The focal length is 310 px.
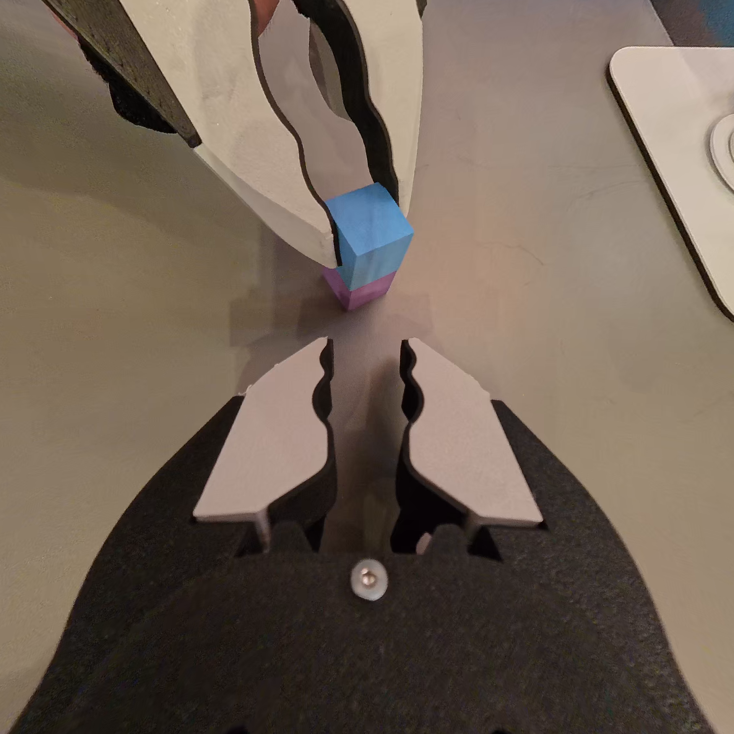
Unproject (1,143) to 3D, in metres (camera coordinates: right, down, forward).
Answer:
(-0.182, -0.112, 0.154)

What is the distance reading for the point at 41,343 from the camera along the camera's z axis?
13.4cm

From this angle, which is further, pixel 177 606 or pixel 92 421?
pixel 92 421

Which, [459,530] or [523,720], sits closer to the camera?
[523,720]

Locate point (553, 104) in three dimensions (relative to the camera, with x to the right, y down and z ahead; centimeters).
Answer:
(12.8, -17.9, 21.1)

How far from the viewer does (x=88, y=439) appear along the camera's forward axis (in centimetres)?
12.8

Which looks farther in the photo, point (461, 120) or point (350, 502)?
point (461, 120)

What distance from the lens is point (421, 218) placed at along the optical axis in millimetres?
176

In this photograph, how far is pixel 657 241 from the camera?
19.3 cm

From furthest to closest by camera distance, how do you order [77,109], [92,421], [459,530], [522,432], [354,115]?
1. [77,109]
2. [92,421]
3. [354,115]
4. [522,432]
5. [459,530]

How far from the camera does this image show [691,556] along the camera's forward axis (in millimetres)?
148

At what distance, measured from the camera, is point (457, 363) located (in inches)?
6.20

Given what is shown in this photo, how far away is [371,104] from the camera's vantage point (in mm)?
95

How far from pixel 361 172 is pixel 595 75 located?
0.20 metres

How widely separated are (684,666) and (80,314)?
0.31 meters

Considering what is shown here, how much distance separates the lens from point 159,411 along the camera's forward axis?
0.441 ft

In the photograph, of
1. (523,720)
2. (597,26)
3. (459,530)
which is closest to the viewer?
(523,720)

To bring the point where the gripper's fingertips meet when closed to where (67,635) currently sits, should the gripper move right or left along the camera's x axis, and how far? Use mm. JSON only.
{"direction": "left", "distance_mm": 45}

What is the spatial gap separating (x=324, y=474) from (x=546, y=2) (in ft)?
1.23

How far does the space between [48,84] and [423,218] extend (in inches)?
8.40

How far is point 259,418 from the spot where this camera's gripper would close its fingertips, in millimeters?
70

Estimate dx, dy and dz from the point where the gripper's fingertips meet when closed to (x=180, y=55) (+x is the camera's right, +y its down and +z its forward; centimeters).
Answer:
(-4.4, -6.2, -7.2)

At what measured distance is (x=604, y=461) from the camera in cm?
15.4

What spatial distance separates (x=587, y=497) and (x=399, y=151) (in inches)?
4.53

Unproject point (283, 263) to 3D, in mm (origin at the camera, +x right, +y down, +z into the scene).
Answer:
(-43, -53, 159)

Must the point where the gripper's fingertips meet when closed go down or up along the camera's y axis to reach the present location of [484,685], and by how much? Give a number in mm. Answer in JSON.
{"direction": "down", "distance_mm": 51}

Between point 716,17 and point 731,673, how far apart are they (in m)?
0.47
